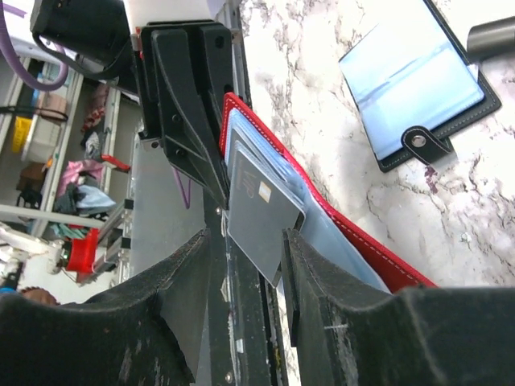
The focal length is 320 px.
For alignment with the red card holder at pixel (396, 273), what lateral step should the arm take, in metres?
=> Right: 0.067 m
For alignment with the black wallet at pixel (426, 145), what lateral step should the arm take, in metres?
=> Right: 0.135 m
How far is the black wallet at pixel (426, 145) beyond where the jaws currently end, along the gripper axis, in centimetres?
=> 10.3 cm
